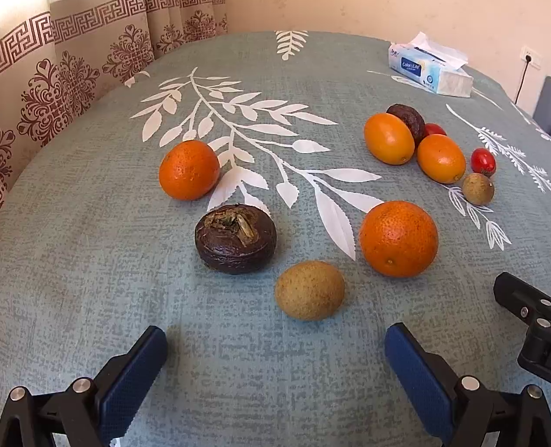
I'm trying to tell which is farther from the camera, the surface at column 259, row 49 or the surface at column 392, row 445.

The surface at column 259, row 49

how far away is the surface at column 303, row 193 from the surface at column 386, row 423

~13.4 cm

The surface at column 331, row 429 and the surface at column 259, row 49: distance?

~51.3 cm

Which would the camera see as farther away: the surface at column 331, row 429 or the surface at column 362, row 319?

The surface at column 362, row 319

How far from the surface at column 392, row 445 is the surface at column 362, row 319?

~5.9 cm

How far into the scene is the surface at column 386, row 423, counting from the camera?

~7.8 cm

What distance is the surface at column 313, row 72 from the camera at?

~32.4 cm

